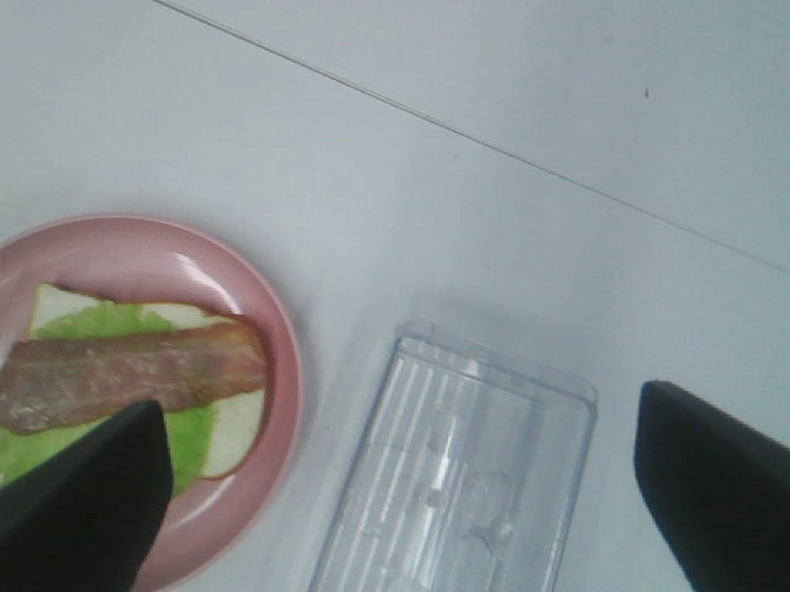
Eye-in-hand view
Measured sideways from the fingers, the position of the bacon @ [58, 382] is 17.2 cm to the left.
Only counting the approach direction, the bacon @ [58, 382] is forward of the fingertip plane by 18.7 cm.
